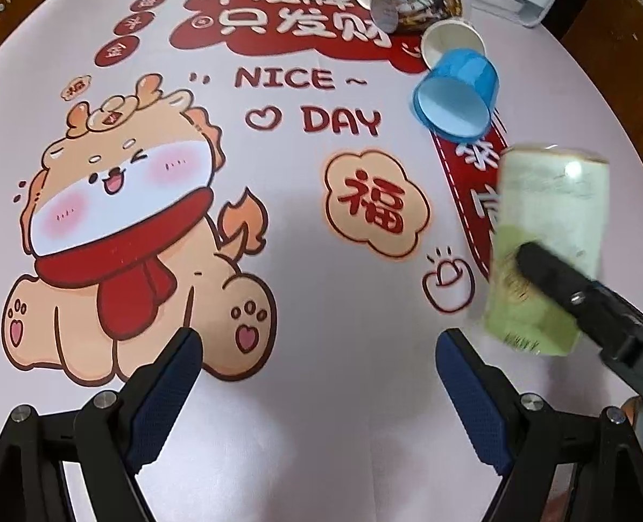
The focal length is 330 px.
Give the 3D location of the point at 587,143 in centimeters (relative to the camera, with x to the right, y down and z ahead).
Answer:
(39.5, -16.6, 34.6)

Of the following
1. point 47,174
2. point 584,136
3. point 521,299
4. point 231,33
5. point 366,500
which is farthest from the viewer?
point 584,136

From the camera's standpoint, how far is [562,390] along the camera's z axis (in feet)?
0.679

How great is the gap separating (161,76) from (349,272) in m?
0.256

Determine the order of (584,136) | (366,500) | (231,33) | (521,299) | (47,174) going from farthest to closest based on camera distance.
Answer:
(584,136) > (231,33) > (47,174) > (366,500) > (521,299)

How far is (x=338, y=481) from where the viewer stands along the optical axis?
0.166 m

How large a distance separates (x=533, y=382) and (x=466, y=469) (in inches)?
3.37

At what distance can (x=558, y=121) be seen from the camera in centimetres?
34.6

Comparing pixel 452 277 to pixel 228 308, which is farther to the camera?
pixel 452 277

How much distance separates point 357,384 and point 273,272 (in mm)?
86

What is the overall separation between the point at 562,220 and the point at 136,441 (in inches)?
7.20

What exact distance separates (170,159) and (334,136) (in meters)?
0.132

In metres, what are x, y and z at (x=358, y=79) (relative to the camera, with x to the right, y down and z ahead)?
(0.037, -0.178, 0.289)

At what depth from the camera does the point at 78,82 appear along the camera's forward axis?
0.241 metres

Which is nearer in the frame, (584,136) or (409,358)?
(409,358)

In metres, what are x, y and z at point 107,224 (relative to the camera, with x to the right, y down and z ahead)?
(-0.150, -0.024, 0.197)

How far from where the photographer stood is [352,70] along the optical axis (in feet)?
0.964

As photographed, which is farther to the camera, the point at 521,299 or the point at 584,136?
the point at 584,136

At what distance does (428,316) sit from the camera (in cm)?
21.2

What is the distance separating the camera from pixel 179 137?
0.760ft

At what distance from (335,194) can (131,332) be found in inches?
6.60

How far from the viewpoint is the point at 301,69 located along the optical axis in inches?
11.10

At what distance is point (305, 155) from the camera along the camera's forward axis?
0.243m
